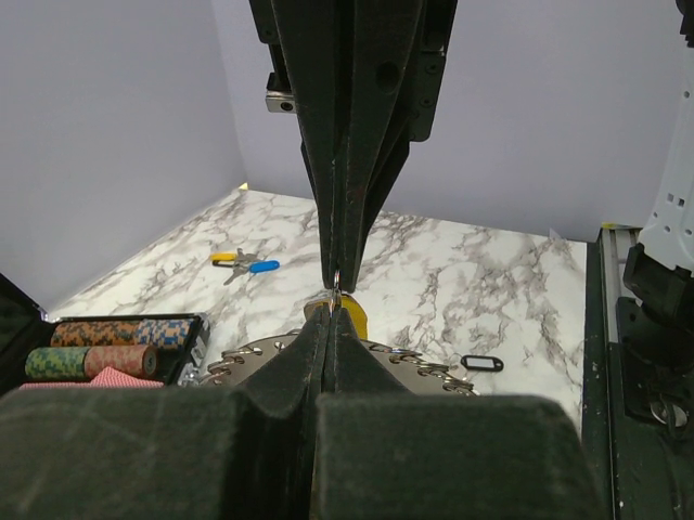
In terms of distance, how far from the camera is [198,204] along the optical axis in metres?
0.87

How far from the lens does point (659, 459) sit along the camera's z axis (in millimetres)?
387

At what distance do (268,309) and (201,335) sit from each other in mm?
112

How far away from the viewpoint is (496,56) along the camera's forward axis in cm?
65.1

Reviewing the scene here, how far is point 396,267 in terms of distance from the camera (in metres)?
0.67

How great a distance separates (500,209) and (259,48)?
0.55 m

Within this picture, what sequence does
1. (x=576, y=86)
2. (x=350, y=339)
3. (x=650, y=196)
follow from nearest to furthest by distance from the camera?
(x=350, y=339) < (x=576, y=86) < (x=650, y=196)

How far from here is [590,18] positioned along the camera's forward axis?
22.83 inches

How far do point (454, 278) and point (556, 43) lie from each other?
1.222 feet

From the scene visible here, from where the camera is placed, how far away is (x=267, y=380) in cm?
8.4

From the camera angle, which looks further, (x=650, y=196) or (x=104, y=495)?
(x=650, y=196)

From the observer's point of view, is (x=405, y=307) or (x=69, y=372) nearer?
(x=69, y=372)

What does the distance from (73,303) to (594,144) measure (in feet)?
2.77

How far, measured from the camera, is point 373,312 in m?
0.58

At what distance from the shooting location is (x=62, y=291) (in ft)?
2.11

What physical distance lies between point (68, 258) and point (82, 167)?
140 mm

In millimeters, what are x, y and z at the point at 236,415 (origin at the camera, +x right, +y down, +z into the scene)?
(-10, 14, 39)

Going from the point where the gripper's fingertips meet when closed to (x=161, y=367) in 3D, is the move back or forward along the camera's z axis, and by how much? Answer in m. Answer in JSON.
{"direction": "forward", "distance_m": 0.347}

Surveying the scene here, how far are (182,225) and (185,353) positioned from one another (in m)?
0.41

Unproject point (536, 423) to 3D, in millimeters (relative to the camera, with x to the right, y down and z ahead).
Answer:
(14, 12, 32)

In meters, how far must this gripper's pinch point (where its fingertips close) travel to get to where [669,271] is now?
0.39

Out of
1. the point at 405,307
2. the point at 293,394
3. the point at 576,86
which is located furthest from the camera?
the point at 576,86

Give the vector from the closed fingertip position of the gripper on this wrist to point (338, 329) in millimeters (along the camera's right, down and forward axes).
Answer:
(3, -1, -29)

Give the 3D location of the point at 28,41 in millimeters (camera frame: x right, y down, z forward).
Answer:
(-413, -288, 541)

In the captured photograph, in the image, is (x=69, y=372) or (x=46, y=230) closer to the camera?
(x=69, y=372)

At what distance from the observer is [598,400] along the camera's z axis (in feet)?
1.47

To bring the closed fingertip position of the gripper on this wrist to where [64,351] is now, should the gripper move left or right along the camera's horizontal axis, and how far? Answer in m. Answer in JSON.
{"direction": "left", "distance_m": 0.321}
